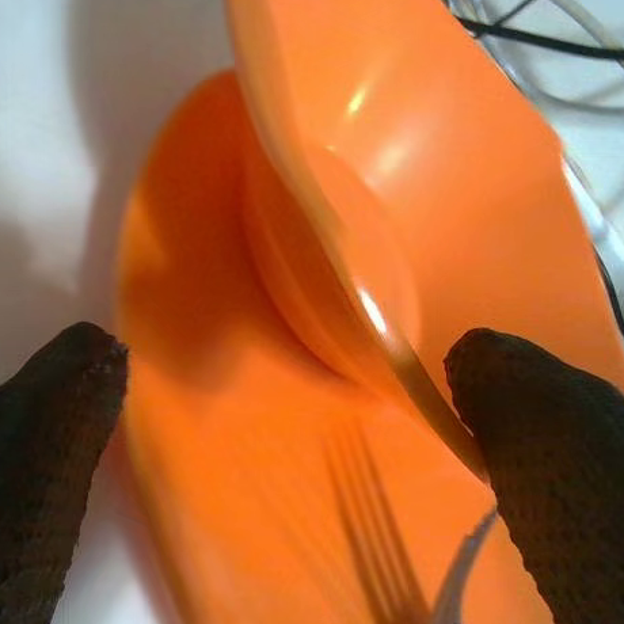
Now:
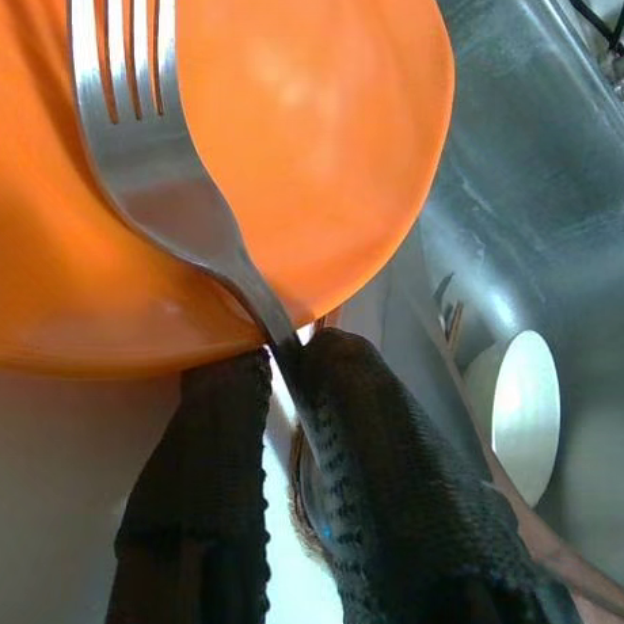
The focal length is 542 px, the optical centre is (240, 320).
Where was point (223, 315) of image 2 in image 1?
out of view
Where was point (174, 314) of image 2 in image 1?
out of view
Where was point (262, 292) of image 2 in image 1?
out of view
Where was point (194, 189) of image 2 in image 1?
out of view
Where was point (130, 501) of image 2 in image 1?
on the gripper
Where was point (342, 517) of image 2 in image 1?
on the gripper
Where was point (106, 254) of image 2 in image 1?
out of view
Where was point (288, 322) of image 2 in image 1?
out of view
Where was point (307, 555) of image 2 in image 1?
out of view
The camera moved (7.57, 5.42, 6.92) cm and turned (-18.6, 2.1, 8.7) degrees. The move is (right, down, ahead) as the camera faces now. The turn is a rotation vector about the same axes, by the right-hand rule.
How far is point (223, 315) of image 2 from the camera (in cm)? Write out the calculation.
Same point in image 1: out of view, so can't triangulate
Depth by eye ≈ 10.0 cm
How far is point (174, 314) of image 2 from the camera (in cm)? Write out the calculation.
Same point in image 1: out of view, so can't triangulate
Depth by eye ≈ 9.7 cm
